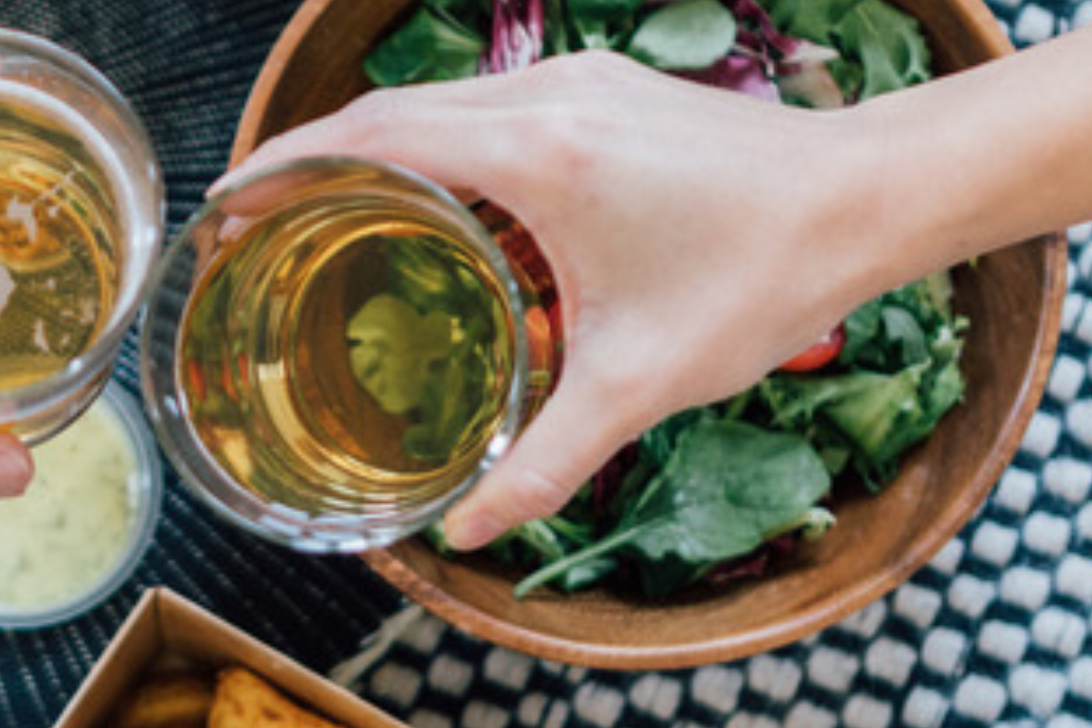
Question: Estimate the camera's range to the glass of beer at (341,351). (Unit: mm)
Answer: 765 millimeters

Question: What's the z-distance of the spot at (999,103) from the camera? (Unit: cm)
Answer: 74.6 centimeters

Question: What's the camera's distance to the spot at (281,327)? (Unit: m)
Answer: 0.765 meters

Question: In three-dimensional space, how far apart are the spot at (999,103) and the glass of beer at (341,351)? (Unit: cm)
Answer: 16.2 centimeters

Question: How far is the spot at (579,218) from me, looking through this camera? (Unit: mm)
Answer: 722 millimeters

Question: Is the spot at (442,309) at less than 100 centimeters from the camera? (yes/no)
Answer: yes

